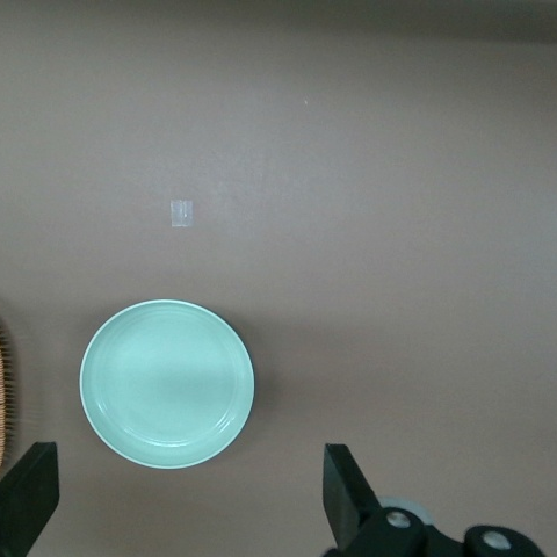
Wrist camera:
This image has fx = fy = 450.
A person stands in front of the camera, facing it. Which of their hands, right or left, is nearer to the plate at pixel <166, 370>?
Right
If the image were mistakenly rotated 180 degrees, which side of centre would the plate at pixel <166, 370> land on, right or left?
Right
